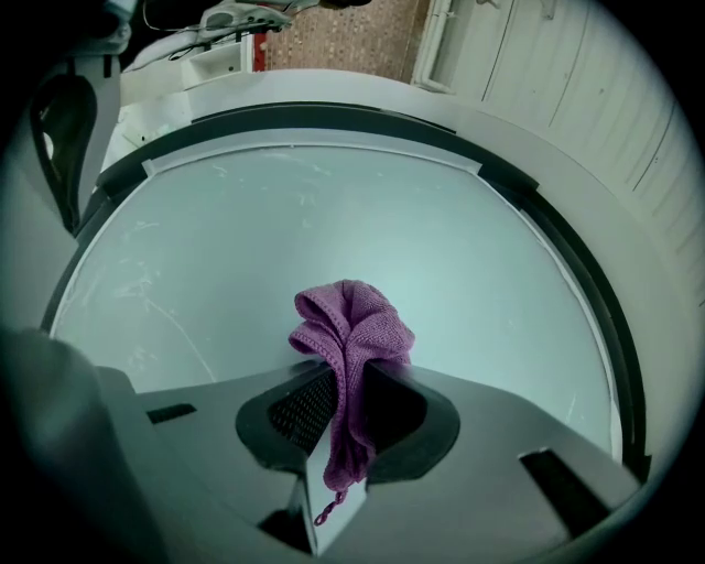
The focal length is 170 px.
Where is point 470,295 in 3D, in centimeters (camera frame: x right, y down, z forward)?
(14.0, 2.3, 17.3)

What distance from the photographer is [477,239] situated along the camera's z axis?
0.800 ft

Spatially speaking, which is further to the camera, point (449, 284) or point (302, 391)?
point (449, 284)

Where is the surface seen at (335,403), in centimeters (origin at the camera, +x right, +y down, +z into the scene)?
(-1.1, 8.0, 8.9)

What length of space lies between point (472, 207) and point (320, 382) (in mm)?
431

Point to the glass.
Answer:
(275, 220)

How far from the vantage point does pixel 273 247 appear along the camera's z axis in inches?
6.83

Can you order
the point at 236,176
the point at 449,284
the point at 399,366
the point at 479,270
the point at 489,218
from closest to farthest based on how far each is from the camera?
the point at 399,366 < the point at 449,284 < the point at 479,270 < the point at 236,176 < the point at 489,218

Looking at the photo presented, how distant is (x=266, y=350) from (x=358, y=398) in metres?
0.078

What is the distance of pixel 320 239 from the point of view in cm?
18.9

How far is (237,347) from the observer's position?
0.111 m

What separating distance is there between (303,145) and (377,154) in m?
0.220

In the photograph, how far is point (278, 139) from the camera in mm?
382

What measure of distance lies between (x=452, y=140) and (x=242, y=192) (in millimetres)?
656

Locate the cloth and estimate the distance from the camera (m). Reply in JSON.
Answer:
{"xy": [353, 325], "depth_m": 0.108}

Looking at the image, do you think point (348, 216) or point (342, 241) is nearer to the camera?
point (342, 241)

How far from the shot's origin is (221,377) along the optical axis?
0.316 ft

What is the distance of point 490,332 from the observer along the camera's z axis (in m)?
0.148

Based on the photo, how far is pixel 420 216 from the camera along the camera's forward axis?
25.0 cm
